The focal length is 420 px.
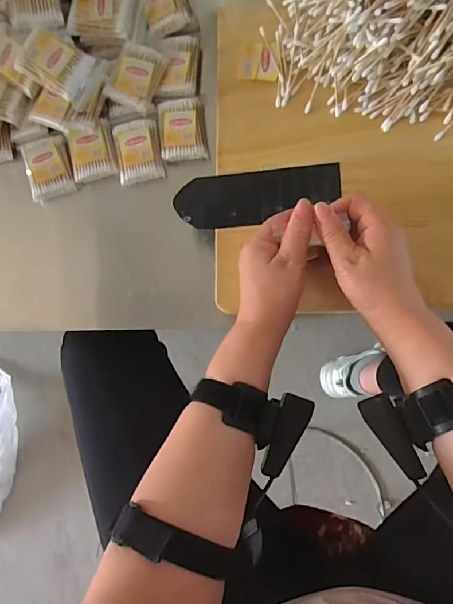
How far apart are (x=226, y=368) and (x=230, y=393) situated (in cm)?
2.2

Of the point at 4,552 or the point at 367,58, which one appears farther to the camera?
the point at 4,552

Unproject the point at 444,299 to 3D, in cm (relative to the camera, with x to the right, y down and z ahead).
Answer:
(22.2, -0.3, 42.8)

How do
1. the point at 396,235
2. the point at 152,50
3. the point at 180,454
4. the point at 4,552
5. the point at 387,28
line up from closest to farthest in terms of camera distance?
the point at 180,454 → the point at 396,235 → the point at 387,28 → the point at 152,50 → the point at 4,552

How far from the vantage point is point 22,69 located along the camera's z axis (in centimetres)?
48.4

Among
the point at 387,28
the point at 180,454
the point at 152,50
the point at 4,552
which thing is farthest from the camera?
the point at 4,552

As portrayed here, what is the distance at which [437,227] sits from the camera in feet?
1.434

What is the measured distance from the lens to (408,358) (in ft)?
1.108

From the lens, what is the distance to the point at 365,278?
345 mm

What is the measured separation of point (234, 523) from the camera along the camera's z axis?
1.042 feet

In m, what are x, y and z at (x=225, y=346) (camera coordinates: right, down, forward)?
(-0.001, 0.038, 0.358)

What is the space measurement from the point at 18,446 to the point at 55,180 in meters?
0.693

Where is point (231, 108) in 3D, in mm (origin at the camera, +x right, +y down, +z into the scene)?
(6, -217, 469)

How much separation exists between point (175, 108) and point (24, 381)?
2.495ft

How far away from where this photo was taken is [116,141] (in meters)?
0.530

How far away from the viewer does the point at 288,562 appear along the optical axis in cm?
47.2

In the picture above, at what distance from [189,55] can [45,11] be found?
0.175 metres

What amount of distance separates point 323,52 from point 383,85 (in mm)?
73

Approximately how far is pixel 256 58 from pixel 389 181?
201 mm

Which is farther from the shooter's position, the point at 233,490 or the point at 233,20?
the point at 233,20

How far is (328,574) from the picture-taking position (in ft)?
1.548

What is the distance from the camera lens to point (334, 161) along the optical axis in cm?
45.2
